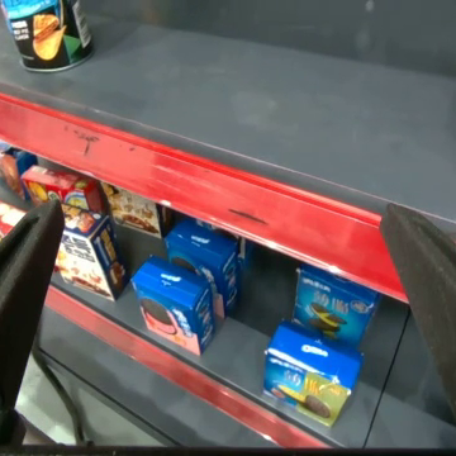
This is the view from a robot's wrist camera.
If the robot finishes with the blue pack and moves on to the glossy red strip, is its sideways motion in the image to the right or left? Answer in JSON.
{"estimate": "left"}
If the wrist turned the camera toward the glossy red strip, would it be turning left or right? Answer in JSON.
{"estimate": "left"}
